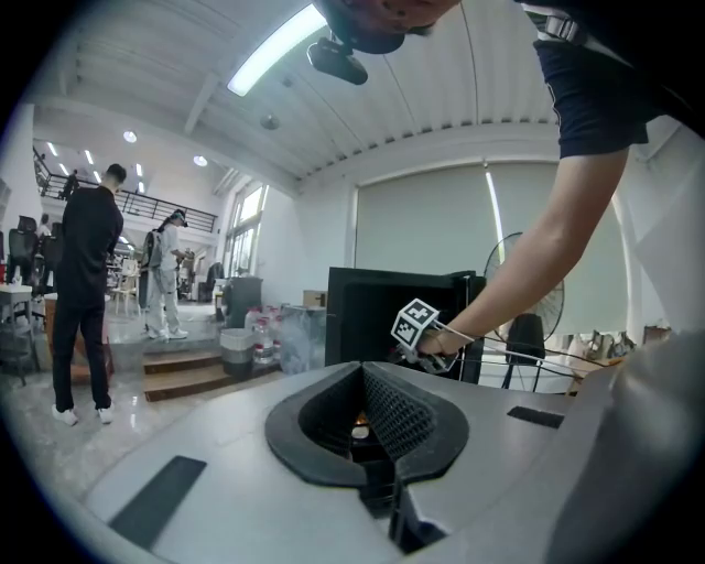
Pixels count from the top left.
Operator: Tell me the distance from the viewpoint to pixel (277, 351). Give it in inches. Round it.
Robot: 77
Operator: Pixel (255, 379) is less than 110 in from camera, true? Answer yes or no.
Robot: yes
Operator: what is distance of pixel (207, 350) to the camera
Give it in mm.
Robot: 1521
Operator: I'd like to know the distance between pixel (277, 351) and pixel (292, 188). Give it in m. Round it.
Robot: 2.61
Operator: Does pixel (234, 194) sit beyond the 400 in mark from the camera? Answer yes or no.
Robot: no
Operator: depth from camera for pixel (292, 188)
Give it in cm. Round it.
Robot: 258
